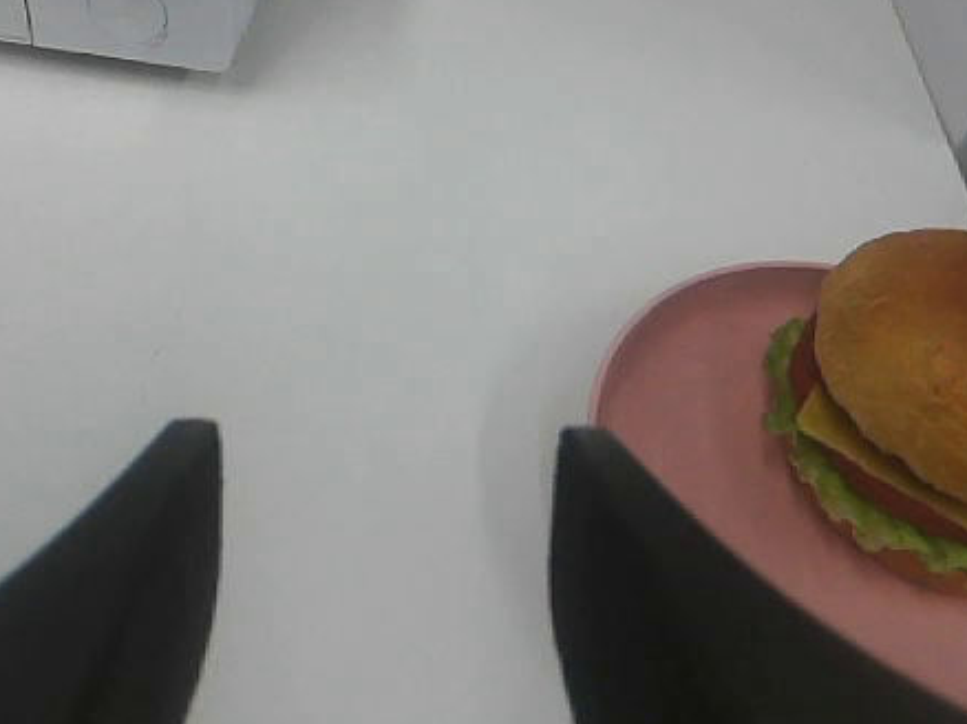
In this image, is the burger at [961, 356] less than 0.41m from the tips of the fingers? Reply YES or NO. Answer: YES
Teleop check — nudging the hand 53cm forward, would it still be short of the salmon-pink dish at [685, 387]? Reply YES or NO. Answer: NO
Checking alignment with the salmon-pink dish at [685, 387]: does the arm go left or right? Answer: right
